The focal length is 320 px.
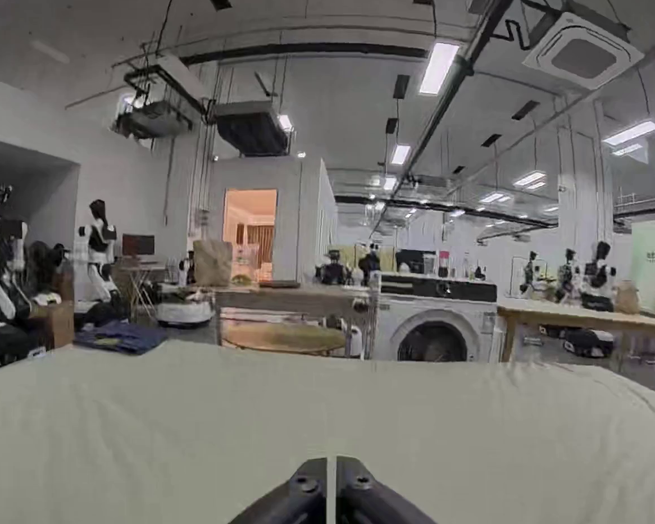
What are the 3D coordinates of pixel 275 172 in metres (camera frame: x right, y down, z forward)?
(-1.061, -1.887, 6.493)

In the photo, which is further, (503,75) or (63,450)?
(503,75)

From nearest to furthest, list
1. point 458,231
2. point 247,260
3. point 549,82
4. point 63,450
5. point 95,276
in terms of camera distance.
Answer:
point 63,450 → point 247,260 → point 95,276 → point 549,82 → point 458,231

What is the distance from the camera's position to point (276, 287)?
1.671m

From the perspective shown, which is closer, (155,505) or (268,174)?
(155,505)

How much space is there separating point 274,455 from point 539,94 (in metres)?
8.347

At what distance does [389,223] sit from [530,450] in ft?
26.413

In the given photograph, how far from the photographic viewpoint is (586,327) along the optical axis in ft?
4.296

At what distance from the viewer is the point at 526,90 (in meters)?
5.750

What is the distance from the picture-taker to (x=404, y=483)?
0.350m

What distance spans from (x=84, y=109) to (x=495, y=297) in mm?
6504

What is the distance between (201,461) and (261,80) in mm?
7786

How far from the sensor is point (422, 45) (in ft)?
13.056

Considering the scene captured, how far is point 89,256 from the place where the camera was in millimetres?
3012

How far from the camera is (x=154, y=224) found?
18.625ft

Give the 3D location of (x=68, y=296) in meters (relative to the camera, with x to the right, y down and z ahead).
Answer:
(-3.764, 0.325, 3.669)

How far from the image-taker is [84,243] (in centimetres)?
292.2

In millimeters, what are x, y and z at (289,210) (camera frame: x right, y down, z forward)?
(-764, -1064, 6478)

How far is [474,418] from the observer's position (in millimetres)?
554

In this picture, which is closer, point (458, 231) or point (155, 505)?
point (155, 505)

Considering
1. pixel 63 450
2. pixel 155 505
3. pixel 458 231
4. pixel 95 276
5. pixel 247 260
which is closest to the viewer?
pixel 155 505

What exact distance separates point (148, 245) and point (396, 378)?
17.893 feet

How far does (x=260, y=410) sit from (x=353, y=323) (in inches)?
46.22
